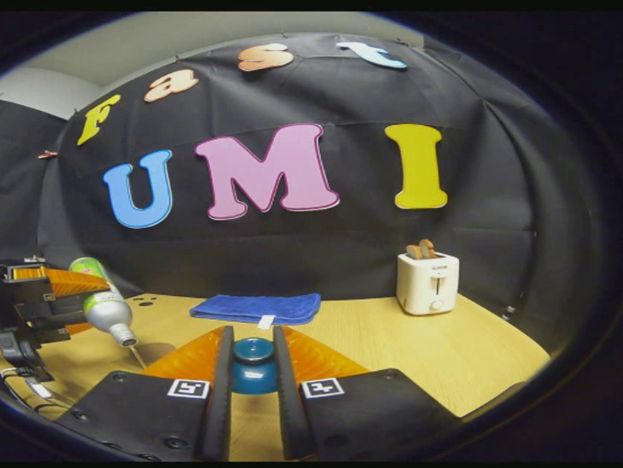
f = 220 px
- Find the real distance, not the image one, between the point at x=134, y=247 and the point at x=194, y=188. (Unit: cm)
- 35.6 centimetres
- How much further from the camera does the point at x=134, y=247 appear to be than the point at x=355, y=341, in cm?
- 23.4 centimetres
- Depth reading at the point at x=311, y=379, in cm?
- 7.4 centimetres
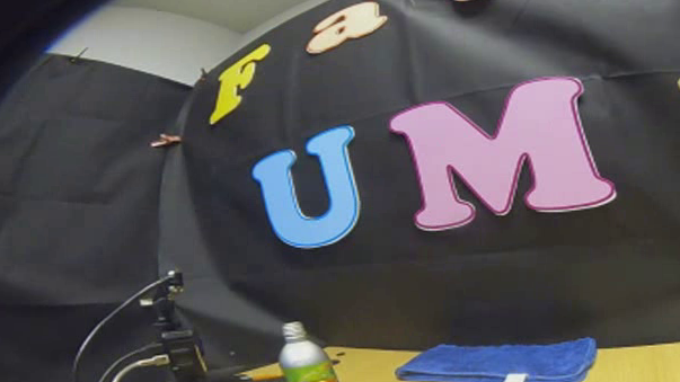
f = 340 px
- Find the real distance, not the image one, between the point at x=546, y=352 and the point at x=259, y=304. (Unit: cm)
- 80.2 centimetres
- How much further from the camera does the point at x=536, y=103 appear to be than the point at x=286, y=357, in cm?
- 9.6 centimetres
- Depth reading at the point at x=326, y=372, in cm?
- 34.4 centimetres
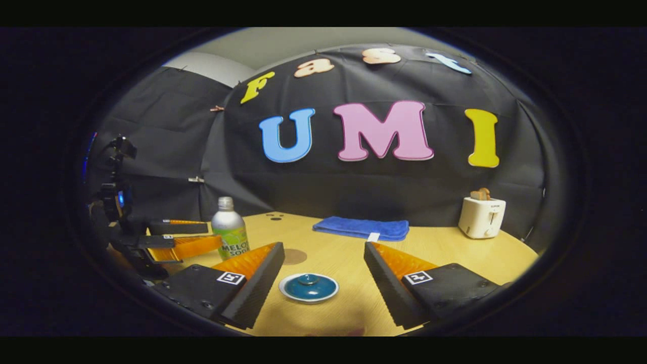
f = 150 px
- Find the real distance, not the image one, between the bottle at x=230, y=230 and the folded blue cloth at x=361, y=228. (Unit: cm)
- 42.6 centimetres
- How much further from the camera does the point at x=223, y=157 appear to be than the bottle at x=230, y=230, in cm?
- 48.9 centimetres
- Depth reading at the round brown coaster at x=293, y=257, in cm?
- 34.1 centimetres
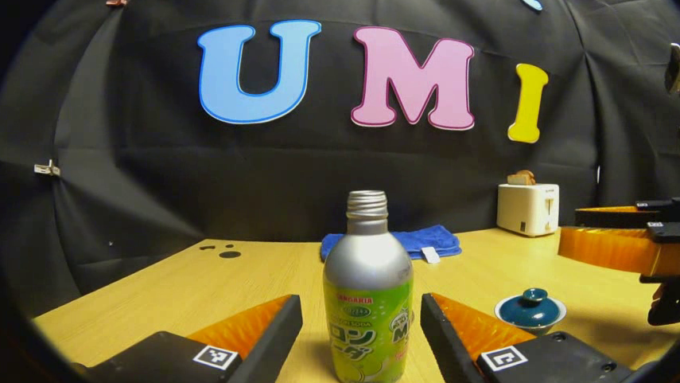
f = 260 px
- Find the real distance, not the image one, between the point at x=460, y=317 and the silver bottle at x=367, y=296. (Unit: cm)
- 5.7 centimetres
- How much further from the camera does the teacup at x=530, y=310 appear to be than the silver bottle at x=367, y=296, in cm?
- 2.7 centimetres
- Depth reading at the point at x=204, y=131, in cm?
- 56.5 centimetres
